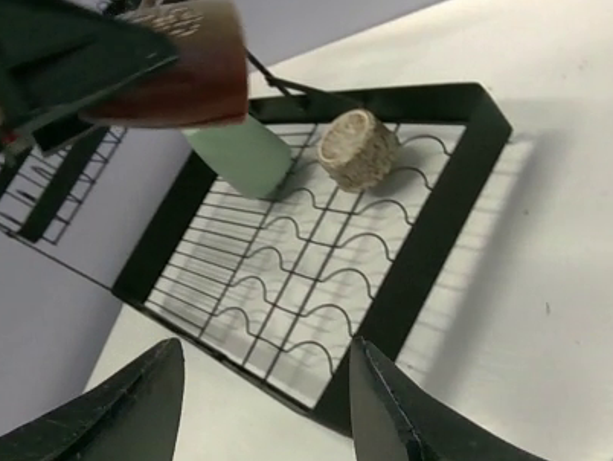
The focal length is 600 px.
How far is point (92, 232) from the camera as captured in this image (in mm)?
847

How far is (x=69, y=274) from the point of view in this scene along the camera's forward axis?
32.26 inches

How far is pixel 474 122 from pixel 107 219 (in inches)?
22.93

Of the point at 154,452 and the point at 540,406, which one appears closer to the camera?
the point at 154,452

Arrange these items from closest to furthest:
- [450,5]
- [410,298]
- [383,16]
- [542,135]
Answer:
[410,298] < [542,135] < [450,5] < [383,16]

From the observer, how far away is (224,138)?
62.6cm

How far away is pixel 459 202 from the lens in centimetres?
46.0

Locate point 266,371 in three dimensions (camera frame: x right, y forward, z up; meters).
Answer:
(-0.037, 0.544, -0.130)

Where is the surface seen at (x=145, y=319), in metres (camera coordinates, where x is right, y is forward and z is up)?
(-0.209, 0.766, -0.116)

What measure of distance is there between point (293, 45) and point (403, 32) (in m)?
0.189

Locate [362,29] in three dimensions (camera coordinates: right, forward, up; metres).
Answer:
(0.069, 0.775, 0.249)

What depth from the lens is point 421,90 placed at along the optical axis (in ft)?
1.727

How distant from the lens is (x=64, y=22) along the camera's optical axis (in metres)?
0.274

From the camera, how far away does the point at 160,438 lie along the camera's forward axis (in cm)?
12.2

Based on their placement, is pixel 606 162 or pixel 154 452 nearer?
pixel 154 452

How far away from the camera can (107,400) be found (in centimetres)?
10.0

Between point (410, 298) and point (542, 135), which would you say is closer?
point (410, 298)

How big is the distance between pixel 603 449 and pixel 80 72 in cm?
34.5

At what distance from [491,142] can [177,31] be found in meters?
0.272

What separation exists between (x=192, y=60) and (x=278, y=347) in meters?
0.310

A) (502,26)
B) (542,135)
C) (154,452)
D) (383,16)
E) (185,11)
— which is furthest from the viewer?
(383,16)

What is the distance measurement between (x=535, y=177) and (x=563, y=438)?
0.205 m

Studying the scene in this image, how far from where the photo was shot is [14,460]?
73 mm
